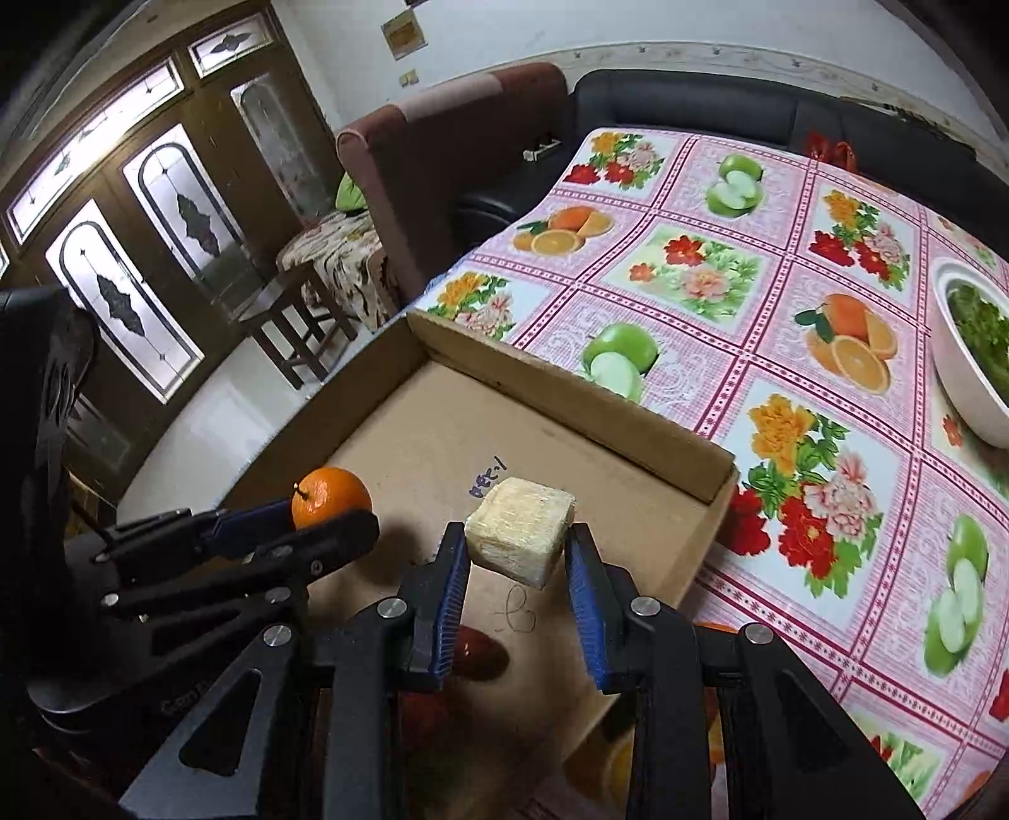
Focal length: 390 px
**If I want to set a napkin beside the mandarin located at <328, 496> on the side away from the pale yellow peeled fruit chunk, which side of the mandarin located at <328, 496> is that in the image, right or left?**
Left.

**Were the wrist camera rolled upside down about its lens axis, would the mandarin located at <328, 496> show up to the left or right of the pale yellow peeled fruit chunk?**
Right.

